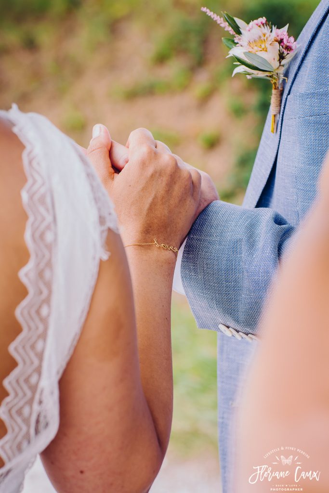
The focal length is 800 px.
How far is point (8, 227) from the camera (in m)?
0.645
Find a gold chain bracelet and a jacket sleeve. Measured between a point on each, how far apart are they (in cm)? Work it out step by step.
Gold chain bracelet: pixel (156, 245), depth ≈ 83.3 cm
Jacket sleeve: pixel (232, 264), depth ≈ 89.6 cm
Gap in the image plane ≈ 8.8 cm
Depth gap = 89.6 − 83.3 = 6.3 cm
Straight-line distance = √(gap in the image plane² + depth gap²) = √(8.8² + 6.3²) = 10.8 cm
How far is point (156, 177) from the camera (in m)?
0.880
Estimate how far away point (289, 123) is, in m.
0.918
